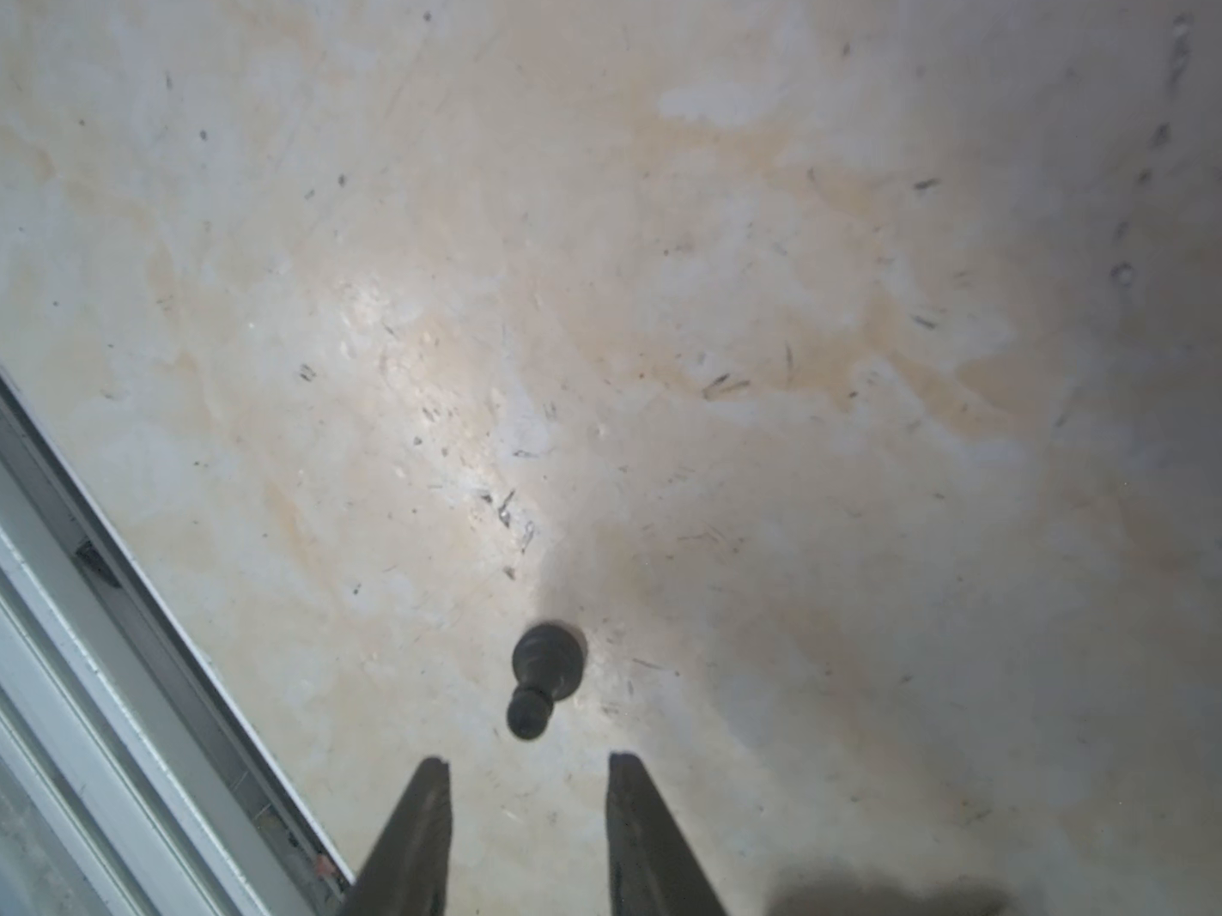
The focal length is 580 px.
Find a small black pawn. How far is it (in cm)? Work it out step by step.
Pixel: (550, 658)
Opposite edges: (517, 679), (578, 685)
Size in pixels = √((578 − 517)² + (685 − 679)²) = 61 px
Real size ≈ 1.3 cm
Distance = focal length × real size / size in pixels = 580 × 1.3 / 61 = 12.4 cm
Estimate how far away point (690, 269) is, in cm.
10.3
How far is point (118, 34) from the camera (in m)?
0.123
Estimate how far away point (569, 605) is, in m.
0.122
